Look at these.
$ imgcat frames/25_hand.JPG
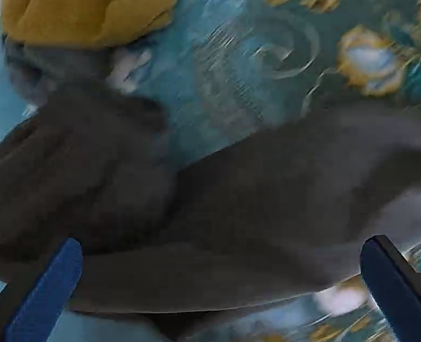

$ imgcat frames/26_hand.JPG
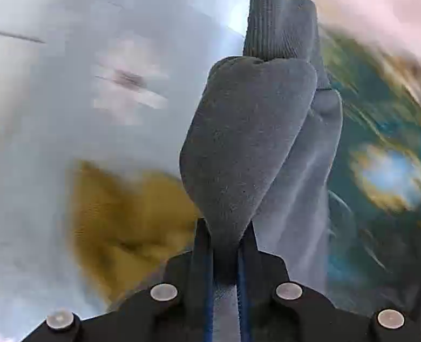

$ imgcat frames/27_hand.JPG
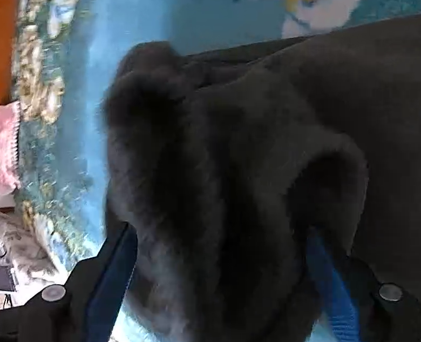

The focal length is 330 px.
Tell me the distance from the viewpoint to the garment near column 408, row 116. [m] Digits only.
0.146
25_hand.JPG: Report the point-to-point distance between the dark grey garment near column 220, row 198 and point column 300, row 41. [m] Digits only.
0.204
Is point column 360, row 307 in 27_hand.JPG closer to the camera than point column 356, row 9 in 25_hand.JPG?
yes
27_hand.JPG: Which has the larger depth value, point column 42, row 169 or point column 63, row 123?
point column 42, row 169
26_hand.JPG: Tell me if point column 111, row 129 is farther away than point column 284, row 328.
yes
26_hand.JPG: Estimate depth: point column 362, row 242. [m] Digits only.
0.338
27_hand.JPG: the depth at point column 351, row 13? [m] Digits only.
0.174
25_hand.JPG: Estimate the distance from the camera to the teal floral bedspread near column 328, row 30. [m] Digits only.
0.350
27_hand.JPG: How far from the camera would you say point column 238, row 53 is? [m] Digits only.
0.244
